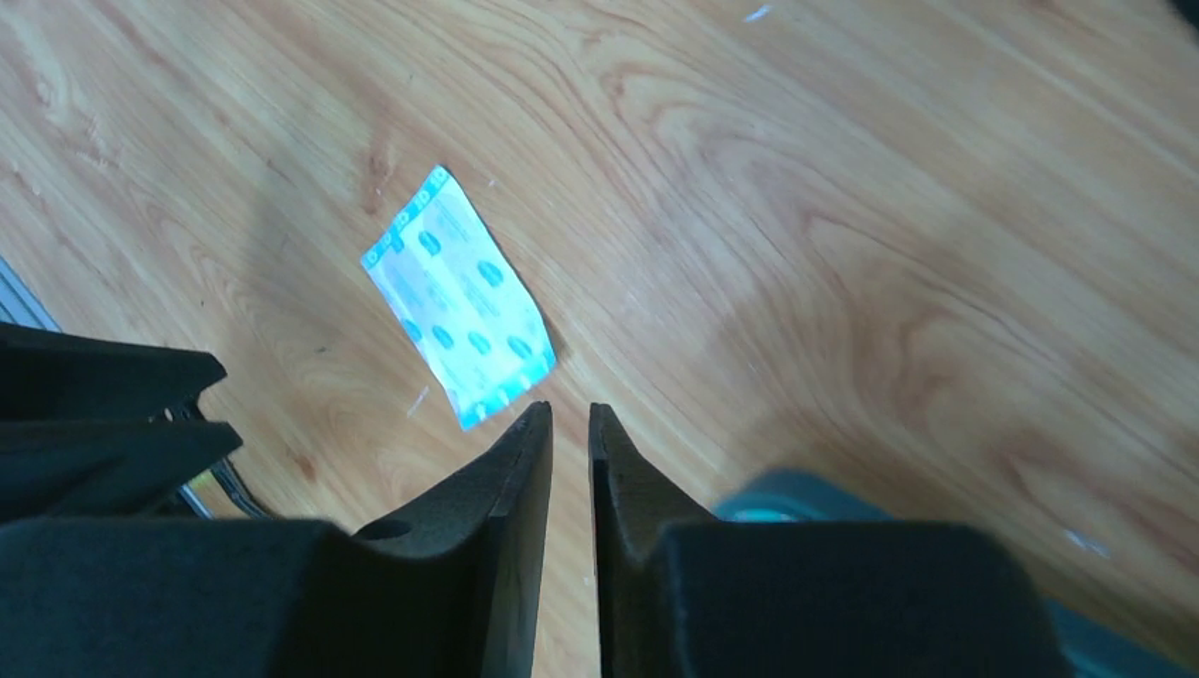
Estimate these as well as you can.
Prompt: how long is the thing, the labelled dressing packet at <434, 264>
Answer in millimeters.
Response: Estimated 89mm.

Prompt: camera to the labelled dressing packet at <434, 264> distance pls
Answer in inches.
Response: Approximately 10in.

